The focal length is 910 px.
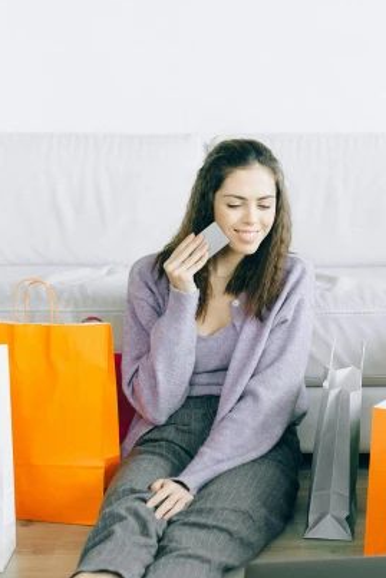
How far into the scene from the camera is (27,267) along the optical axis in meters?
2.49

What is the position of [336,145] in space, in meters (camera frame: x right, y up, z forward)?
(0.42, 0.42, 2.61)

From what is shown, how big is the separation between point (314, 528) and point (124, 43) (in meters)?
1.70

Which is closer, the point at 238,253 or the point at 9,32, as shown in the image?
the point at 238,253

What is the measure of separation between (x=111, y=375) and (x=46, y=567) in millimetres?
370

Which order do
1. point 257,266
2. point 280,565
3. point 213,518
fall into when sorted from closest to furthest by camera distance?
1. point 280,565
2. point 213,518
3. point 257,266

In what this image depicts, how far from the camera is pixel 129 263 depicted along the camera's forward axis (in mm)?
2549

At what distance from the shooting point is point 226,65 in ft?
9.38

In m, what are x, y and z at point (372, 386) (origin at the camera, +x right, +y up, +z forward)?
(0.41, -0.22, 2.10)

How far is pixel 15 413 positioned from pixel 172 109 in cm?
137

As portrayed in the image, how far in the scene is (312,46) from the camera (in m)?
2.84

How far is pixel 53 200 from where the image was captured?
8.53 ft

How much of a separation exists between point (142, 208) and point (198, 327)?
0.76 meters

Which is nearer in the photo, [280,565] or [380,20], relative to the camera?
[280,565]

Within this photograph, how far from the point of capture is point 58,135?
2693mm

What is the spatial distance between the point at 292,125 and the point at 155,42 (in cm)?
51

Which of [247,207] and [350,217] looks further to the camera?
[350,217]

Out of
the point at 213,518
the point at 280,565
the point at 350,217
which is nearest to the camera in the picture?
the point at 280,565

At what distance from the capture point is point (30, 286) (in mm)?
2159

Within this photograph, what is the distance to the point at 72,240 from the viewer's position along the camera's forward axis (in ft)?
8.43

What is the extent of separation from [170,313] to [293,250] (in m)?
0.83

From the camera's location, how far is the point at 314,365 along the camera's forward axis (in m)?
2.07

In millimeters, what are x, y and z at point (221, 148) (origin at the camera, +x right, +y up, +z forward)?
(58, 284, 1825)
